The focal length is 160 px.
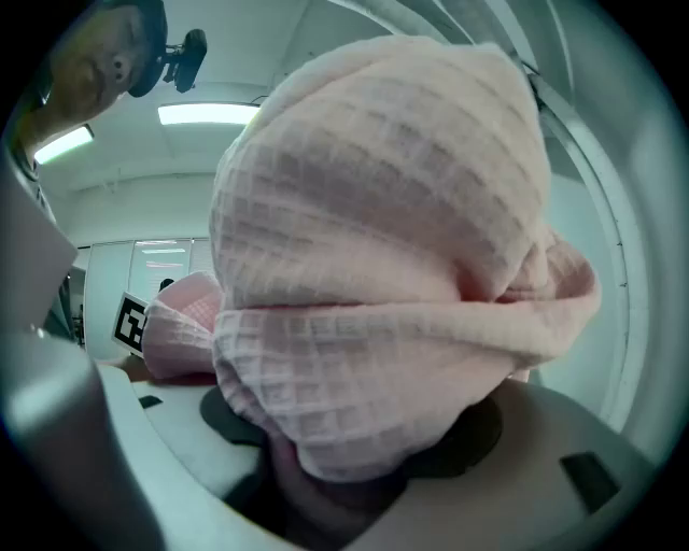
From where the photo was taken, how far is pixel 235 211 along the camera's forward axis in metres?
0.063

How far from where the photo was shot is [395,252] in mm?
73

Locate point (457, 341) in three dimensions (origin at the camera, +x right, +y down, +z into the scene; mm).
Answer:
(51, 31, 63)

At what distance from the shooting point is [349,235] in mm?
69

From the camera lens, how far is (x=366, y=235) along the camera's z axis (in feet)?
0.230

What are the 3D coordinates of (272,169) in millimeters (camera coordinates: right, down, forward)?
(-29, -42, 55)

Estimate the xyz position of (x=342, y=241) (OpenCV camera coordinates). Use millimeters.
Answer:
(-1, -14, 70)

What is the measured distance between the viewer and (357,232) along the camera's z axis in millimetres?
70

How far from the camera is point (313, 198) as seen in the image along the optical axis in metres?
0.062

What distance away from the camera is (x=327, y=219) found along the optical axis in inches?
2.62

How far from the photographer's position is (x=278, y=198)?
61 mm

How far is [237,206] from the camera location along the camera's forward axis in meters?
0.062
